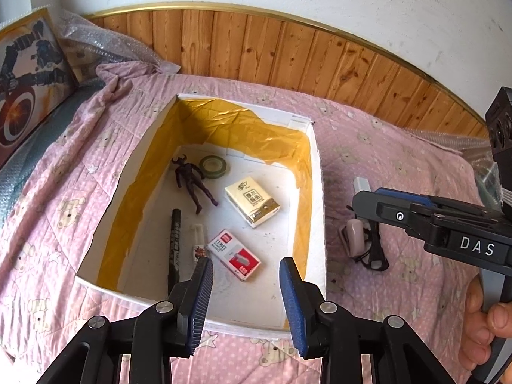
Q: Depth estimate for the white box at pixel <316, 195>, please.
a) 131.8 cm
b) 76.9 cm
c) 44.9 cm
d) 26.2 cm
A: d
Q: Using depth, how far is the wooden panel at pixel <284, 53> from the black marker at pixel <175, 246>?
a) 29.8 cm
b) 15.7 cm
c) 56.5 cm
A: c
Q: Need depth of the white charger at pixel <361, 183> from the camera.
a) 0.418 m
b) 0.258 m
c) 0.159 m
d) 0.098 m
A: a
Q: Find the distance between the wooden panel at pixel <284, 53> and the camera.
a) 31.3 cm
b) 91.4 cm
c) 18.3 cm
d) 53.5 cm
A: d
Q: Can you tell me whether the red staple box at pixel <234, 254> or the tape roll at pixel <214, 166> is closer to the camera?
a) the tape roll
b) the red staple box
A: b
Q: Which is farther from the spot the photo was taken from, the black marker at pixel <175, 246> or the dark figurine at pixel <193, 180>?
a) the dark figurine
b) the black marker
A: a
